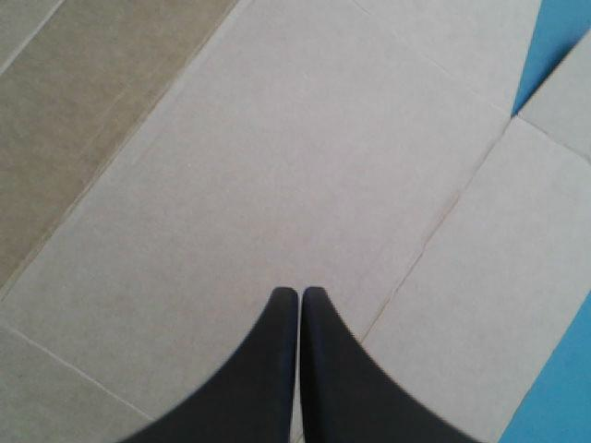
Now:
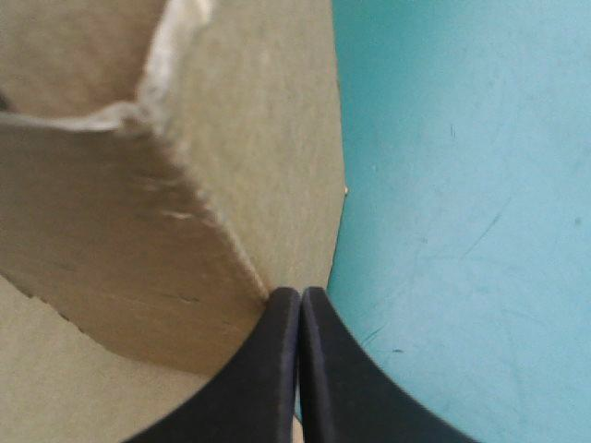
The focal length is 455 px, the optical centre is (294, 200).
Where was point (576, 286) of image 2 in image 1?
[518, 246]
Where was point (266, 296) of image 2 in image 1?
moved
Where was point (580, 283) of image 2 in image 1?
[521, 244]
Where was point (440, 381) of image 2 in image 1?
[414, 313]
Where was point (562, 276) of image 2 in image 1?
[510, 238]
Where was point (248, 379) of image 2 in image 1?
on the gripper
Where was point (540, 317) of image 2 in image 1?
[490, 268]
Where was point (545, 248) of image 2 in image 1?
[501, 216]
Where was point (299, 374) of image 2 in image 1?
on the gripper
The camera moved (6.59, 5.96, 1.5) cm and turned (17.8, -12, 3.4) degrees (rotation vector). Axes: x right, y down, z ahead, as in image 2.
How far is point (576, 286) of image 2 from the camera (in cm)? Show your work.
In image 1: (518, 246)
Lens distortion: small
Without the rotation = (518, 246) rotated by (-17.8, 12, -3.4) degrees = (689, 398)
Disparity in x = 689 − 576 = 113 px
Pixels from centre = 689 − 294 = 395 px
Depth = (focal length × move right − pixels from centre × move ahead) / disparity = (455 × 6.59 − 395 × 1.5) / 113 = (2998.45 − 592.5) / 113 = 2405.95 / 113 = 21.3 cm
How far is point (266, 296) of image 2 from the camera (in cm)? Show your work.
In image 1: it moved, so can't triangulate
Depth by eye ≈ 11.5 cm
